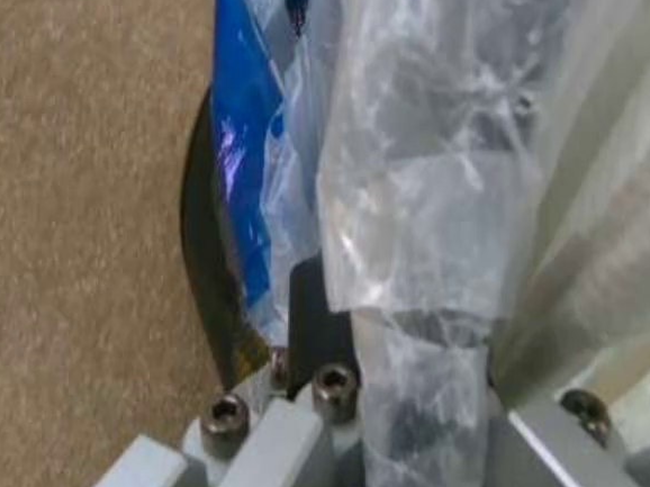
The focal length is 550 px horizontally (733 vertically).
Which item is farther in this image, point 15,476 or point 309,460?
point 15,476

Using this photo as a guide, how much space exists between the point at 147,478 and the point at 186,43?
13.52 inches

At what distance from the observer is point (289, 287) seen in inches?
5.34

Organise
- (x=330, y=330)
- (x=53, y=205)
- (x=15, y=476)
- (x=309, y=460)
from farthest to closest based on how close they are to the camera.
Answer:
1. (x=53, y=205)
2. (x=15, y=476)
3. (x=330, y=330)
4. (x=309, y=460)

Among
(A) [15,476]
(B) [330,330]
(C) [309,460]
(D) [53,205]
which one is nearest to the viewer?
(C) [309,460]

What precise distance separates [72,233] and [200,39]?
13.8 centimetres

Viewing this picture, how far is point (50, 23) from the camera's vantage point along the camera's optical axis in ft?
1.16

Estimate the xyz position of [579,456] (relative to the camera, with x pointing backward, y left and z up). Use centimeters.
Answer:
(-8.1, -3.7, -2.3)

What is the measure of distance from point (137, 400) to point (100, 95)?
151 millimetres

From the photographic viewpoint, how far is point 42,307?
31.4cm

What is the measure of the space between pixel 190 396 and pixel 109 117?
0.15 metres

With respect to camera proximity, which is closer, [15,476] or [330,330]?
[330,330]

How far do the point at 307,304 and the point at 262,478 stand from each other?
0.05m

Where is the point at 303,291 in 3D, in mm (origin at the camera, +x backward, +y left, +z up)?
(-130, 5, -9)

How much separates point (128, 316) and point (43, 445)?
2.79 inches

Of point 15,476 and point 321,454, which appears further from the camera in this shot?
point 15,476

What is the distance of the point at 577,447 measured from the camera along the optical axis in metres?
0.08

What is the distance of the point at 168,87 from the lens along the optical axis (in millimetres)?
373

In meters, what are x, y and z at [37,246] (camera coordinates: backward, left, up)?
(-0.320, 0.171, -0.002)

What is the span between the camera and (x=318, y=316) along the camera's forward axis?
0.401 feet

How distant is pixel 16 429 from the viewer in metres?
0.29

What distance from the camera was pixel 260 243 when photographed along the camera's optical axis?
15.8 cm

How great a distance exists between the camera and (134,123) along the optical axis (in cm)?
35.9
